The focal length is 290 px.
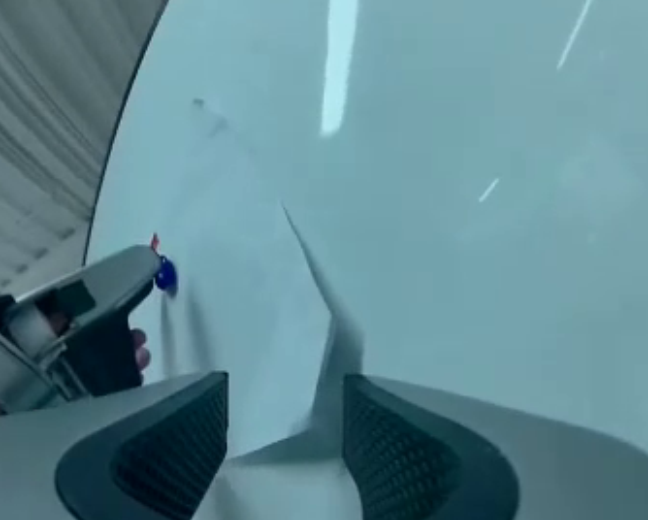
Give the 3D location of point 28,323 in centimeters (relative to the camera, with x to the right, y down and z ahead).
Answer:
(-15.5, 3.8, 10.9)

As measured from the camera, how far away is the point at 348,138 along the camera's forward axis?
0.391ft

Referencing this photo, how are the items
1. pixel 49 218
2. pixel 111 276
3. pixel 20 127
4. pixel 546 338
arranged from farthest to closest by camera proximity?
pixel 49 218
pixel 20 127
pixel 111 276
pixel 546 338

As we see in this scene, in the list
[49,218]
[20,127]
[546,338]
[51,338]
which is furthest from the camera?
[49,218]

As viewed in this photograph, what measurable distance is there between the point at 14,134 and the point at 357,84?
187.5 centimetres

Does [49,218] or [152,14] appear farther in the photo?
[49,218]

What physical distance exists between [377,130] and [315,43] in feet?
0.218

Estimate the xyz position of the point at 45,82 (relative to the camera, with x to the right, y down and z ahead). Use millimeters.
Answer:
(-1311, -847, 875)

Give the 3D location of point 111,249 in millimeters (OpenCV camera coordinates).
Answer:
(-293, -11, 342)

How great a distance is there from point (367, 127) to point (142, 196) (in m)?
0.258

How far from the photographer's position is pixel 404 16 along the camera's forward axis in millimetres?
99

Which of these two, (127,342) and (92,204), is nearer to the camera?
(127,342)

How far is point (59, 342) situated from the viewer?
11.6 cm

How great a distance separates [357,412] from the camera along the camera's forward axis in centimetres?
9.1

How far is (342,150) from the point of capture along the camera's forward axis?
0.397 feet

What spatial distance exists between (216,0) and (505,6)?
24.0 cm

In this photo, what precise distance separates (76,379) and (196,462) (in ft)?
0.359

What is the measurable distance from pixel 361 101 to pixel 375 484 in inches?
5.65

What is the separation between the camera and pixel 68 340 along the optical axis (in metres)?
0.120

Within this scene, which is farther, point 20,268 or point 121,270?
point 20,268

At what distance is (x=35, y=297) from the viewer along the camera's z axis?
11.7cm

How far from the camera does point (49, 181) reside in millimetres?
1241

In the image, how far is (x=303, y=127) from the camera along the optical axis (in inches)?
5.28
